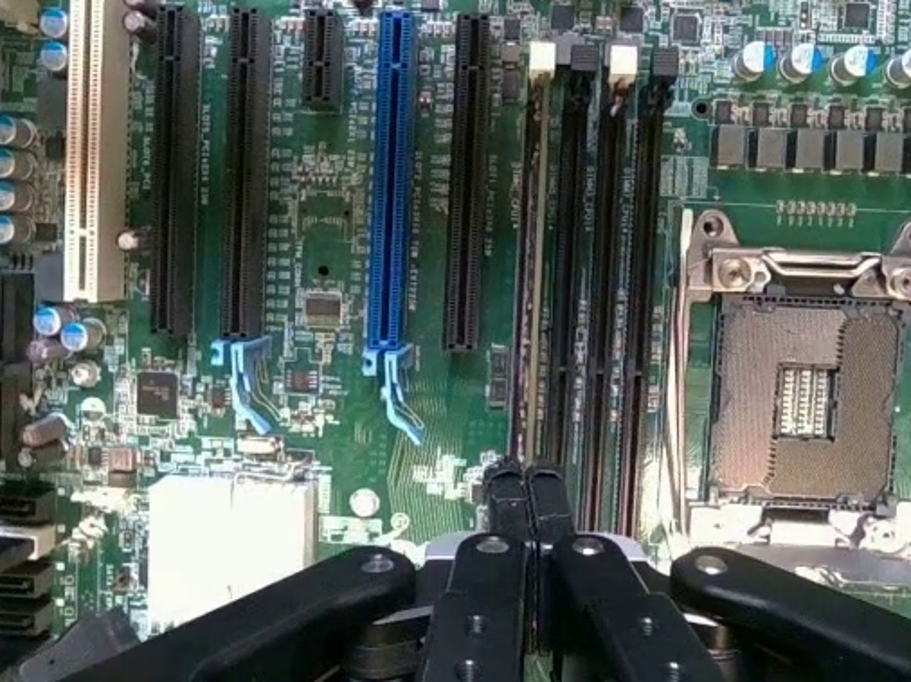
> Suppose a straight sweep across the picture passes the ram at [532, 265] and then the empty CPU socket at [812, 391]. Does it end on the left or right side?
right
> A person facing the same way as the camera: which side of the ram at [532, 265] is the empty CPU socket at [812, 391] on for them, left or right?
right
